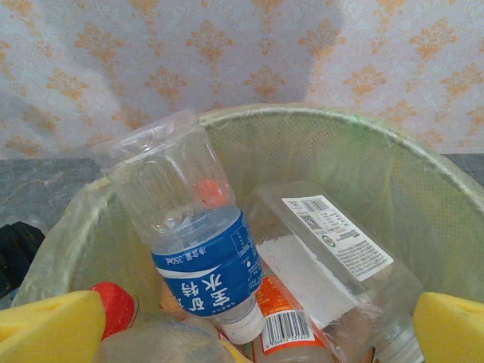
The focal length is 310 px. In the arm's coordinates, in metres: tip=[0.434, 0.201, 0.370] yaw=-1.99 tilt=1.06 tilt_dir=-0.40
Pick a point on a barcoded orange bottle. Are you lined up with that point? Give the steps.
Barcoded orange bottle: pixel (280, 319)
Where the gripper would land if lowered straight down: (266, 360)
Offset right in the image ≈ 0.011 m
Offset up in the image ≈ 0.027 m
Image right, in the arm's axes = (cos(yaw), sin(yaw)) = (cos(-1.99), sin(-1.99)) = (-0.407, -0.913)
Image up, in the arm's axes = (-sin(yaw), cos(yaw)) = (0.913, -0.407)
Move = offset right × image right + offset up × image up = 0.011 × (-0.407, -0.913) + 0.027 × (0.913, -0.407) = (0.020, -0.021) m
New position = tip + move = (0.434, 0.201) + (0.020, -0.021) = (0.454, 0.180) m
Length of the move = √(0.020² + (-0.021)²) = 0.029 m
Lined up (within 0.02 m)? 0.029 ≥ 0.02, so no
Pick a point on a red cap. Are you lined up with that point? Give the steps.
Red cap: pixel (115, 307)
Where the gripper would land if lowered straight down: (266, 360)
Offset right in the image ≈ -0.078 m
Offset up in the image ≈ 0.017 m
Image right, in the arm's axes = (cos(yaw), sin(yaw)) = (cos(-1.99), sin(-1.99)) = (-0.407, -0.913)
Image up, in the arm's axes = (-sin(yaw), cos(yaw)) = (0.913, -0.407)
Move = offset right × image right + offset up × image up = -0.078 × (-0.407, -0.913) + 0.017 × (0.913, -0.407) = (0.047, 0.064) m
New position = tip + move = (0.434, 0.201) + (0.047, 0.064) = (0.481, 0.265) m
Length of the move = √(0.047² + 0.064²) = 0.079 m
Lined up (within 0.02 m)? 0.079 ≥ 0.02, so no
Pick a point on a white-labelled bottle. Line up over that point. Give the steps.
White-labelled bottle: pixel (332, 247)
Where the gripper would land if lowered straight down: (266, 360)
Offset right in the image ≈ 0.049 m
Offset up in the image ≈ 0.070 m
Image right, in the arm's axes = (cos(yaw), sin(yaw)) = (cos(-1.99), sin(-1.99)) = (-0.407, -0.913)
Image up, in the arm's axes = (-sin(yaw), cos(yaw)) = (0.913, -0.407)
Move = offset right × image right + offset up × image up = 0.049 × (-0.407, -0.913) + 0.070 × (0.913, -0.407) = (0.044, -0.073) m
New position = tip + move = (0.434, 0.201) + (0.044, -0.073) = (0.478, 0.128) m
Length of the move = √(0.044² + (-0.073)²) = 0.085 m
Lined up already (within 0.02 m)? 0.085 ≥ 0.02, so no
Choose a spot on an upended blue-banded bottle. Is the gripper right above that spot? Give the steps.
Upended blue-banded bottle: pixel (203, 272)
Where the gripper would land if lowered straight down: (266, 360)
Offset right in the image ≈ -0.034 m
Offset up in the image ≈ 0.037 m
Image right, in the arm's axes = (cos(yaw), sin(yaw)) = (cos(-1.99), sin(-1.99)) = (-0.407, -0.913)
Image up, in the arm's axes = (-sin(yaw), cos(yaw)) = (0.913, -0.407)
Move = offset right × image right + offset up × image up = -0.034 × (-0.407, -0.913) + 0.037 × (0.913, -0.407) = (0.048, 0.016) m
New position = tip + move = (0.434, 0.201) + (0.048, 0.016) = (0.482, 0.217) m
Length of the move = √(0.048² + 0.016²) = 0.051 m
Lined up (within 0.02 m)? 0.051 ≥ 0.02, so no
